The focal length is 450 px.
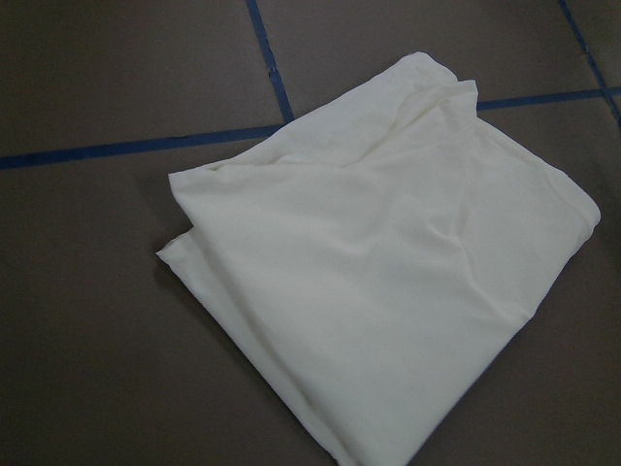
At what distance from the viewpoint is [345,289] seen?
0.363 meters

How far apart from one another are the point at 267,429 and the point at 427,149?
27.7 centimetres

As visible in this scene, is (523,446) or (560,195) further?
(560,195)

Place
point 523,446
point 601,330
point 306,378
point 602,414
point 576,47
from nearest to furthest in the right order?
point 306,378 < point 523,446 < point 602,414 < point 601,330 < point 576,47

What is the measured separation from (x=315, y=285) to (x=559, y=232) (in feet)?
0.800

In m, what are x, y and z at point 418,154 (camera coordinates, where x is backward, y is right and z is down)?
(-0.416, 0.099, -0.074)

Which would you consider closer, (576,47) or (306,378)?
(306,378)

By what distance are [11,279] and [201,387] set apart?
0.147 meters

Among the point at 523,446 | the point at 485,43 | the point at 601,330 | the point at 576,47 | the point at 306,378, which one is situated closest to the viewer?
the point at 306,378

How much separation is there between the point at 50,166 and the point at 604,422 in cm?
49.8

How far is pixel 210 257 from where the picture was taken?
0.332m

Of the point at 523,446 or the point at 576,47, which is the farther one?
the point at 576,47

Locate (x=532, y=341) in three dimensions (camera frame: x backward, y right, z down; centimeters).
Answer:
(-39.6, 19.4, 9.3)

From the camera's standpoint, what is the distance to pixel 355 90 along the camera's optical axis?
1.381ft

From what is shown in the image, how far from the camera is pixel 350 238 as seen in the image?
1.238 ft

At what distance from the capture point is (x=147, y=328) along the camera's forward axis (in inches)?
12.48

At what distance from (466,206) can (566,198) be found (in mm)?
100

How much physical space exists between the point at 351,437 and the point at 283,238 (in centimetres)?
15.5

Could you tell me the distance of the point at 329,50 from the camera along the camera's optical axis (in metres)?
0.435

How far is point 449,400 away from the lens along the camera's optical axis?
1.165 ft

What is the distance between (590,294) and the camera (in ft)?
1.415

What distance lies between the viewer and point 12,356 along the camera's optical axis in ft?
0.950

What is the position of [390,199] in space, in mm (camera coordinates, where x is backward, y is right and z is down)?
(-399, 70, -32)
